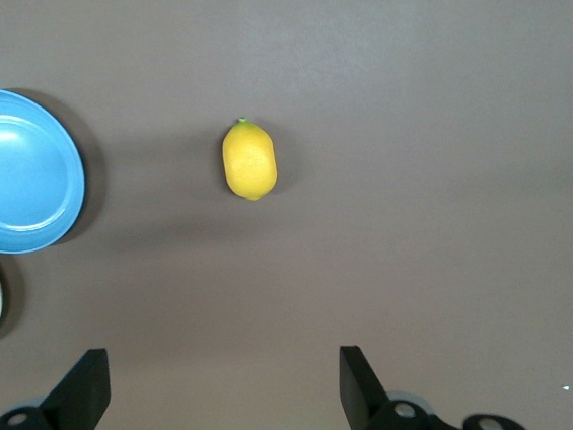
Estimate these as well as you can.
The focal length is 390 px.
- Which way must the blue plate at pixel (3, 171) move to reach the lemon, left or right?
A: right B: left
- A
- fingertips short of the blue plate at pixel (3, 171) after moving the gripper 7 inches forward?
A: No B: Yes
- B
